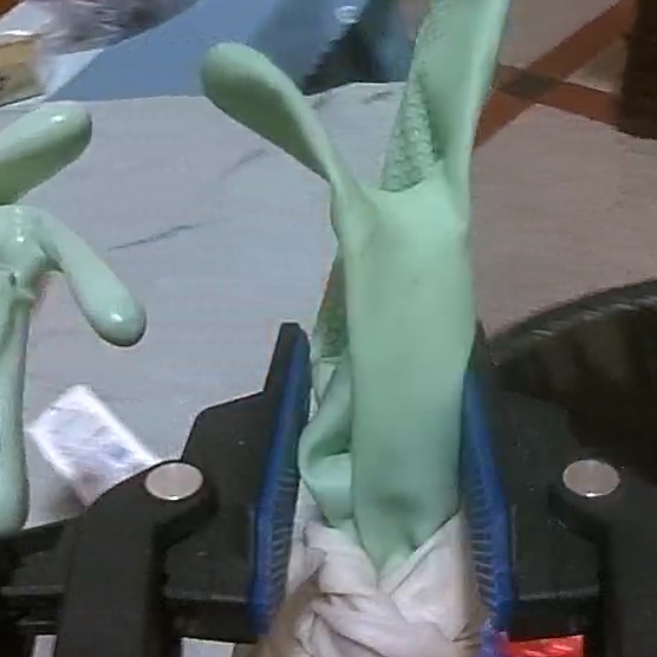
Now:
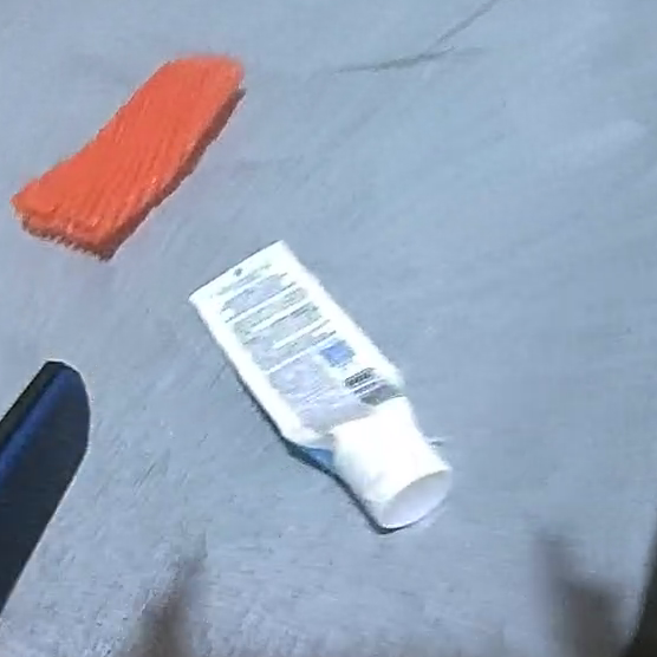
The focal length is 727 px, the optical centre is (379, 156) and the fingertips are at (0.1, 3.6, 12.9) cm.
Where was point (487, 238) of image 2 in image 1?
[219, 363]
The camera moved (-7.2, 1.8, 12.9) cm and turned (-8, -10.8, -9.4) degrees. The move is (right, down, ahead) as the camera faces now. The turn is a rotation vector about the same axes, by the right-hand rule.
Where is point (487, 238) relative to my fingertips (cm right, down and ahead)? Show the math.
Match in image 1: (219, 363)
Lens distortion: too large to triangulate
Depth ≈ 28.9 cm
Right of the camera = (x - centre x) × depth / focal length = (487 - 379) × 28.9 / 727 = 4.3 cm
Down from the camera = (y - centre y) × depth / focal length = (238 - 156) × 28.9 / 727 = 3.3 cm
Offset = (right, down, depth) - fingertips = (4.3, 3.3, 28.9) - (0.1, 3.6, 12.9) = (4.2, -0.3, 16.0) cm
If I closed now, would that point be between the fingertips? no
